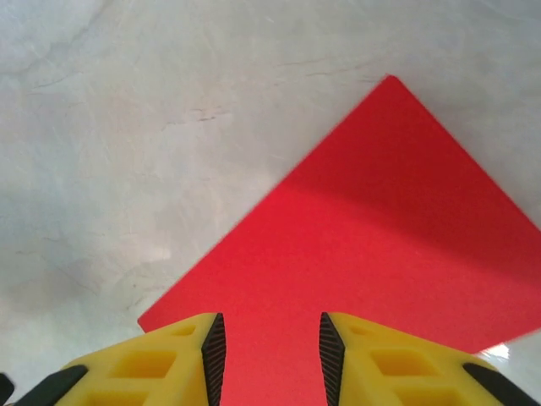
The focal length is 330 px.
The Euclidean distance from the red paper @ (372, 228) to pixel (376, 345) measures 7cm.
The distance from the camera to pixel (238, 266) comes out to 16cm.
From the viewpoint of this photo, the red paper @ (372, 228) is 13cm away.
The distance from the camera to pixel (376, 345) comes out to 7cm.
distance from pixel (277, 98) to pixel (135, 371) is roughly 11cm
